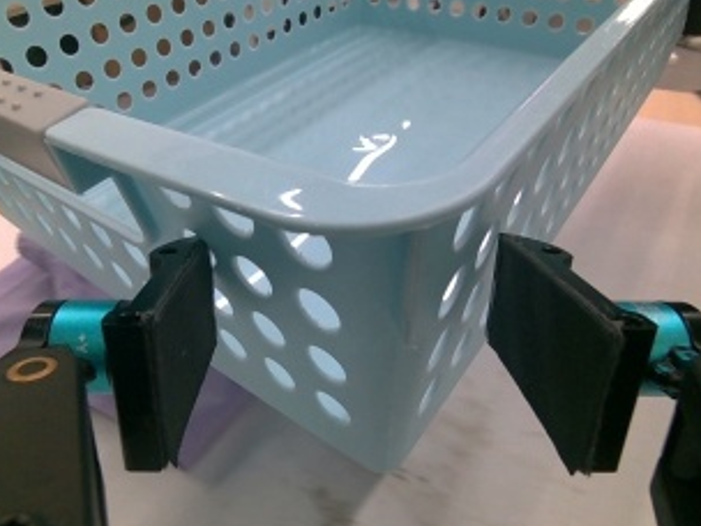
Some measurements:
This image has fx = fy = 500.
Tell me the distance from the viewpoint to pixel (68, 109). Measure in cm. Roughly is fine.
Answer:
10 centimetres
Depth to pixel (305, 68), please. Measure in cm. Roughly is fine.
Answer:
34 centimetres
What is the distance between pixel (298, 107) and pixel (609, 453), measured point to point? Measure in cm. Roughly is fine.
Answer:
26 centimetres
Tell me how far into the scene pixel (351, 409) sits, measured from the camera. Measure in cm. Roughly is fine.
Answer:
12 centimetres
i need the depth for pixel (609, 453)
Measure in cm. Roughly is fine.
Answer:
8 centimetres
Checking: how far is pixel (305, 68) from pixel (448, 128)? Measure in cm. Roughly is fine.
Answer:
12 centimetres
